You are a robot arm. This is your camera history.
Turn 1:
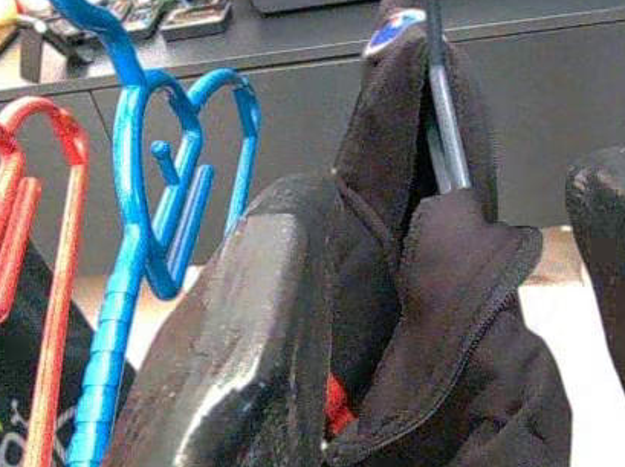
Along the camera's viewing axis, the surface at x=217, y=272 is 6.9 cm out.
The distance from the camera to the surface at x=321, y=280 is 7.3 cm.
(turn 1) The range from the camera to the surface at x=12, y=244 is 23.9 cm.
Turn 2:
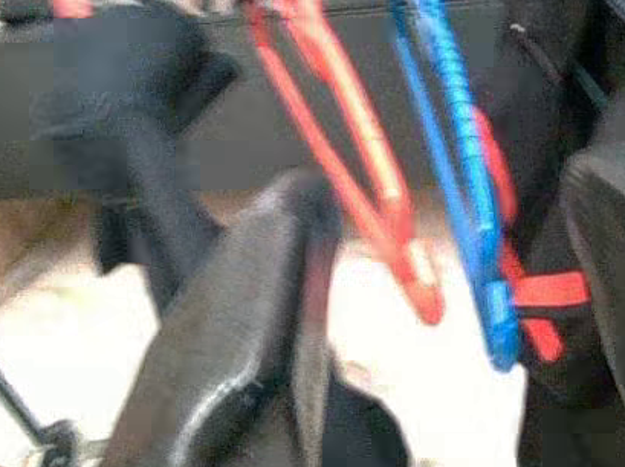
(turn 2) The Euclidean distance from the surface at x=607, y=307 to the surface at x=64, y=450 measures 83.5 cm.
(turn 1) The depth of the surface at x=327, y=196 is 8.4 cm.
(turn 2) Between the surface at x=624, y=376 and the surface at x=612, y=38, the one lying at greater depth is the surface at x=612, y=38.
